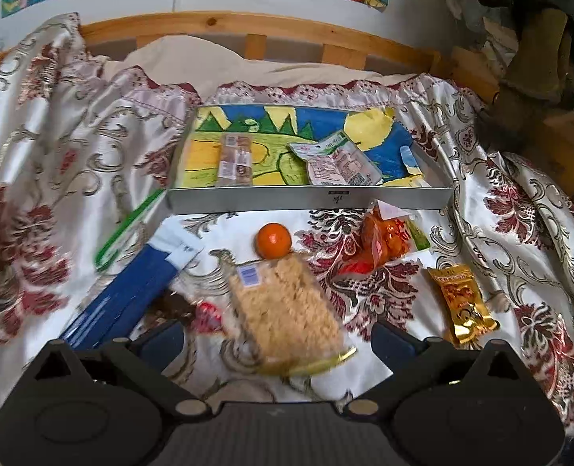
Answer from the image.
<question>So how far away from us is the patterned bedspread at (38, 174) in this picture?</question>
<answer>Around 11.1 inches.</answer>
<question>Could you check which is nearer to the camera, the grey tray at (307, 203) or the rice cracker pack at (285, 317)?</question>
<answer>The rice cracker pack is closest.</answer>
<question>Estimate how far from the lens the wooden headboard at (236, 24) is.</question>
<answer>Close to 21.6 inches.</answer>
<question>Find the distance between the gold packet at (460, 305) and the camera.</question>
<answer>Maybe 10.1 inches.</answer>
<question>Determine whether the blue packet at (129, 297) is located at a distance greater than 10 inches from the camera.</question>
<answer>No</answer>
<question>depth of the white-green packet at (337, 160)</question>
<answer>15.9 inches.</answer>
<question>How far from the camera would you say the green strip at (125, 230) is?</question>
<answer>9.9 inches or so.</answer>
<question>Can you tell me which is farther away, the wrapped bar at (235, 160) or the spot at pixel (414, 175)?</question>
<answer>the spot at pixel (414, 175)</answer>
